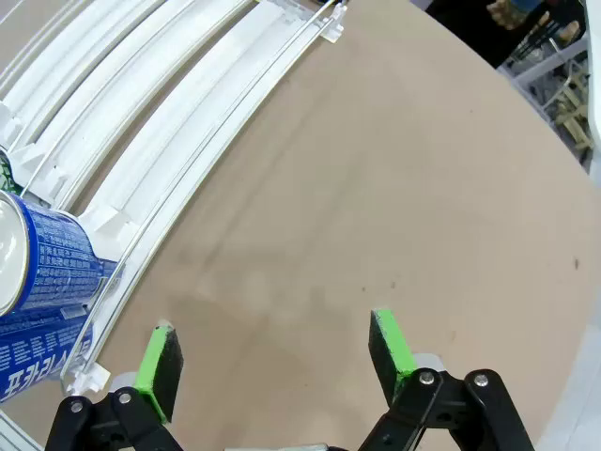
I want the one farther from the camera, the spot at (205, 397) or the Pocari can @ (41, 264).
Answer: spot at (205, 397)
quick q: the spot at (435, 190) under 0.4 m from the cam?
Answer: yes
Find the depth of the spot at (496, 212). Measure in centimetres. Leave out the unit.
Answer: 30.9
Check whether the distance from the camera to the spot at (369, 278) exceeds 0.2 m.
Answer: yes
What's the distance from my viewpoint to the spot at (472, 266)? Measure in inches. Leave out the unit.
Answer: 11.6
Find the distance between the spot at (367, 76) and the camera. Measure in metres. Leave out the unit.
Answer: 0.294
